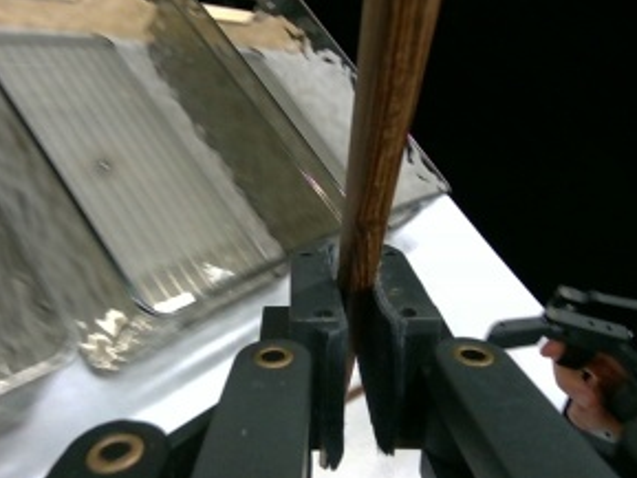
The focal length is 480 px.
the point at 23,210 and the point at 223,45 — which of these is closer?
the point at 23,210

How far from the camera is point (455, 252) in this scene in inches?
21.13

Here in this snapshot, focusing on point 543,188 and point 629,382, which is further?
point 543,188

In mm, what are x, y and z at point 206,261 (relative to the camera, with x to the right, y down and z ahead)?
(-76, 15, 320)

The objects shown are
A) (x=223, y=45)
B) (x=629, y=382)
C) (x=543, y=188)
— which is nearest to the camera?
(x=629, y=382)

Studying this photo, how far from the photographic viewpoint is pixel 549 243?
110.5cm

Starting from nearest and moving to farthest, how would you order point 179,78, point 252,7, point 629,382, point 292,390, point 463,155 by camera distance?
point 292,390
point 629,382
point 179,78
point 252,7
point 463,155

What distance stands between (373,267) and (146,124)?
1.062 ft

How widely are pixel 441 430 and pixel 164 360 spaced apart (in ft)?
0.734

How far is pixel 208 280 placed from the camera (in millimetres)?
311

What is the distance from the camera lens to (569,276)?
110.1 cm

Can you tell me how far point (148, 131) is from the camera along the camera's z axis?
359mm

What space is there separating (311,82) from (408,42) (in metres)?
0.459

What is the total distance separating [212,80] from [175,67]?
5.0 cm

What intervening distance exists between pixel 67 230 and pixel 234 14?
1.100 ft

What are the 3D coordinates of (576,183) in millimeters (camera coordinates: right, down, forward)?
(554, -118, 1043)

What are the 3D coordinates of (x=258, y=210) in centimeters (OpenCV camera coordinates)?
(-4.5, -2.2, 35.9)

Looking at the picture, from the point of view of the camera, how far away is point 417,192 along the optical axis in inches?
17.91

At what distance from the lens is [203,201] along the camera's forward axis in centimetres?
35.0

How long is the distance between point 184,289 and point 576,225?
100.8 centimetres

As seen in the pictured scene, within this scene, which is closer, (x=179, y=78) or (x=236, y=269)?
(x=236, y=269)

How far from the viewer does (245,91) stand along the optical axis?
33.3 cm

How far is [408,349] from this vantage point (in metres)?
0.074
